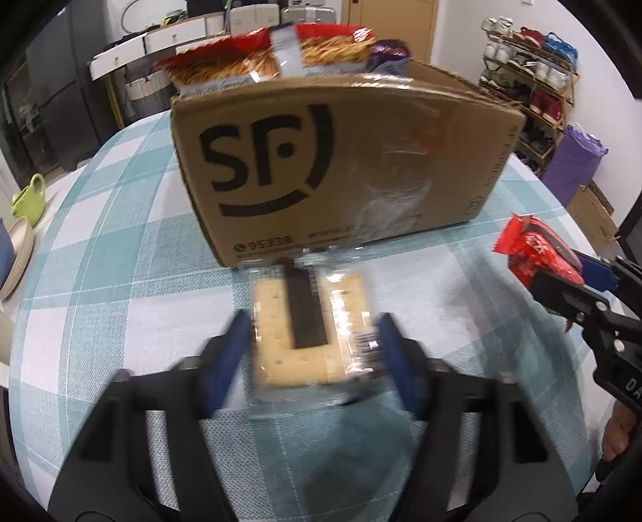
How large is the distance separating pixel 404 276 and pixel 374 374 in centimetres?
7.2

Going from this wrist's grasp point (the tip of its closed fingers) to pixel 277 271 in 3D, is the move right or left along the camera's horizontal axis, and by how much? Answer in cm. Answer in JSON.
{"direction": "left", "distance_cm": 2.0}

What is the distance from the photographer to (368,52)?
0.235ft

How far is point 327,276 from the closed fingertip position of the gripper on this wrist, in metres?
0.023

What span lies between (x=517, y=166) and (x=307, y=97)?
40.3cm

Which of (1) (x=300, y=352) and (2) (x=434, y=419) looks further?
(1) (x=300, y=352)

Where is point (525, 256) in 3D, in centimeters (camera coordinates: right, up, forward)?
(12.4, -0.2, 10.6)

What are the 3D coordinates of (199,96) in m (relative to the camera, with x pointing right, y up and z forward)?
(-0.037, 0.050, 0.063)

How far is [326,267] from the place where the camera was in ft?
0.460

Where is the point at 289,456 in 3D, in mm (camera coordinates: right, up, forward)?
(-12, -100, 91)

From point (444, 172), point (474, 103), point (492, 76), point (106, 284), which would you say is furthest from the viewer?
point (492, 76)

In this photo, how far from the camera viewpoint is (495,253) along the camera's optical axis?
16.9 centimetres

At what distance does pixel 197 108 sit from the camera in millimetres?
64

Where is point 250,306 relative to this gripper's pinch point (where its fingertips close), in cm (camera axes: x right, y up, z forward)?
(-3.8, 0.2, 1.3)

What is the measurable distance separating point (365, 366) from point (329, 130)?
103 millimetres

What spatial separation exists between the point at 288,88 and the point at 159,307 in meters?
0.148

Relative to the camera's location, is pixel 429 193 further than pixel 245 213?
Yes

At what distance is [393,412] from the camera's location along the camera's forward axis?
0.105m

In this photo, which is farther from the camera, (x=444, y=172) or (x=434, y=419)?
(x=444, y=172)

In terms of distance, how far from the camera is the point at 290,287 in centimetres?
13.1

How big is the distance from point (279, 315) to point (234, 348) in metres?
0.037

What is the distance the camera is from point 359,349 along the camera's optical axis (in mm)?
111

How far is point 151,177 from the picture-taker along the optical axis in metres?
0.230

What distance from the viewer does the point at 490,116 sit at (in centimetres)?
9.2

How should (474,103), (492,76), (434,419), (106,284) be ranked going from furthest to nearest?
1. (492,76)
2. (106,284)
3. (474,103)
4. (434,419)

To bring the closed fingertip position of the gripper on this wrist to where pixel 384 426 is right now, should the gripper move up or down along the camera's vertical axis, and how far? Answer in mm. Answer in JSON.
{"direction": "down", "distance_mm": 55}

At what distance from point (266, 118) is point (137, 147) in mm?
355
